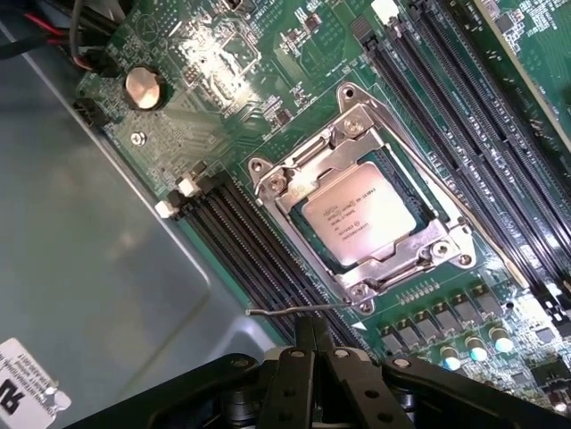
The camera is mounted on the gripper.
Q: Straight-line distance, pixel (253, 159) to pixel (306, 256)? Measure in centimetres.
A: 5.9 cm
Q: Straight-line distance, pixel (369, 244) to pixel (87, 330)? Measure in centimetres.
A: 12.8 cm
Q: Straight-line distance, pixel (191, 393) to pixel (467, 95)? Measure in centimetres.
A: 14.5 cm
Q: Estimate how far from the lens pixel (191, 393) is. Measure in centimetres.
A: 8.4 cm
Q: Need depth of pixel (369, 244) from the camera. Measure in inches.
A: 6.7 in
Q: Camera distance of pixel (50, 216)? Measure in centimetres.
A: 15.1 cm
